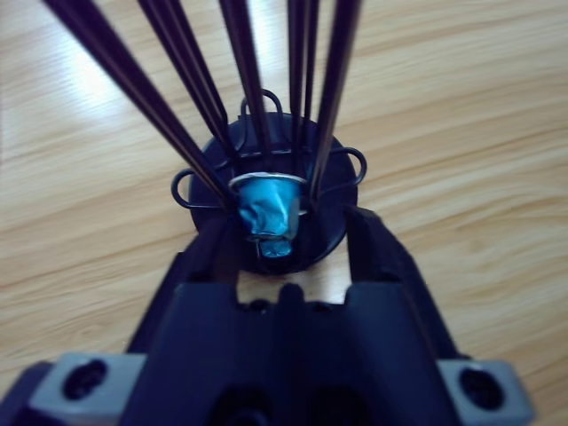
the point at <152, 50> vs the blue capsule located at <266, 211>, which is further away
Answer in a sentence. The point at <152, 50> sits farther back.
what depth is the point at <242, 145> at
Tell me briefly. Somewhere near 17.3 centimeters.
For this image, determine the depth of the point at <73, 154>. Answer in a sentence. The depth is 18.5 centimeters.
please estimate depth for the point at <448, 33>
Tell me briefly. Estimated at 20.3 centimeters.
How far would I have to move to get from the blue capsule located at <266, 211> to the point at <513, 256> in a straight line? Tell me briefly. Roughly 16.6 centimeters in a straight line.
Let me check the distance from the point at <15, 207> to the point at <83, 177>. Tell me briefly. Around 5.2 centimeters, point to point.
